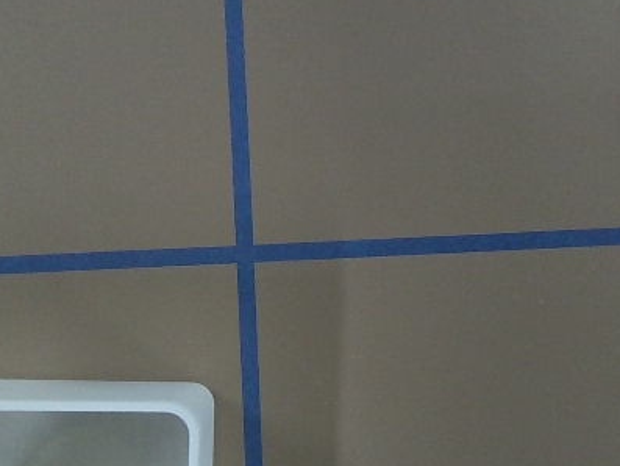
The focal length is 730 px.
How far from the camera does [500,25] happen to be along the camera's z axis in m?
0.413

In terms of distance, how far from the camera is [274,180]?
0.412 meters

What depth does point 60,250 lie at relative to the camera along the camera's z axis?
0.413 metres

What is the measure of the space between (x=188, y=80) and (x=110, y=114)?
0.048 meters

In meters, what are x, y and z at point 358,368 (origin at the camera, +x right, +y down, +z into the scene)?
(0.027, 0.077, 0.408)

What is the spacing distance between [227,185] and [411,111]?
0.112 m

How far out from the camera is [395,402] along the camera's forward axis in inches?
16.01

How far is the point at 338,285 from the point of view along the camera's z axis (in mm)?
410

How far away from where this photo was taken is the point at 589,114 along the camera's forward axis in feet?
1.346

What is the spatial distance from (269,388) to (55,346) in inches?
4.81

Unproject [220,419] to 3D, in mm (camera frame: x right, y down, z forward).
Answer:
(-50, 106, 408)

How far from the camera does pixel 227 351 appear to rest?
409mm

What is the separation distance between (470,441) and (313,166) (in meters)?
0.180

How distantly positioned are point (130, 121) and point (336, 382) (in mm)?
187

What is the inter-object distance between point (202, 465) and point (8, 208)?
0.180 m

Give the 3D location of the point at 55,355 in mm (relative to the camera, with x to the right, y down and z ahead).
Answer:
(-143, 69, 411)

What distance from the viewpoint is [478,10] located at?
0.413m

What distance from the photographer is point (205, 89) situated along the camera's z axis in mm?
414
